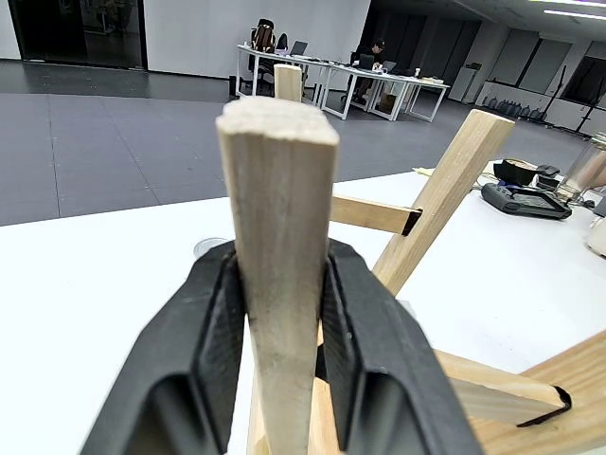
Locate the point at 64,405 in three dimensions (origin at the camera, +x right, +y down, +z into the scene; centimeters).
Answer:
(-17.4, 12.4, 21.1)

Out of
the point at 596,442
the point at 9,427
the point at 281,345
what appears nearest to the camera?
the point at 281,345

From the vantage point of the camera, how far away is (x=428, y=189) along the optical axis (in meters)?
0.180

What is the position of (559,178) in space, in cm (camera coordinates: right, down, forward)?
(75.6, -17.3, 83.3)

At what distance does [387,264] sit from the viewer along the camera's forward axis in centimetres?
20.8

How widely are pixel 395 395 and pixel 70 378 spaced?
277 mm

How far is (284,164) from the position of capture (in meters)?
0.057

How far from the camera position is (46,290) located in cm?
28.7

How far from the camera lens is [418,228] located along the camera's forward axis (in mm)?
182

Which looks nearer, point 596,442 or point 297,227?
point 297,227

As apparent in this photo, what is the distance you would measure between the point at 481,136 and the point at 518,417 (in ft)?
0.505

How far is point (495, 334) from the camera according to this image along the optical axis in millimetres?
359

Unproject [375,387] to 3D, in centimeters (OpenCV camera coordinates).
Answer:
(1.4, 2.8, 5.4)

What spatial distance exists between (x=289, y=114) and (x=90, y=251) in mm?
375

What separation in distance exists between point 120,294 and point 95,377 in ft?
0.302

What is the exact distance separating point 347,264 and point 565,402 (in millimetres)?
177

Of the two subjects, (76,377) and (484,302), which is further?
(484,302)

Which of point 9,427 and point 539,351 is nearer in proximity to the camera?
point 9,427

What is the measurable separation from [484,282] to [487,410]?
341 millimetres

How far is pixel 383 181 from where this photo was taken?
0.729 metres

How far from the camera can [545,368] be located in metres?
0.178

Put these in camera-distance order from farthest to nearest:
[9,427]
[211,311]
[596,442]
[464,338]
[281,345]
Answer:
[464,338] → [9,427] → [596,442] → [281,345] → [211,311]

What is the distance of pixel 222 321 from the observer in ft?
0.211
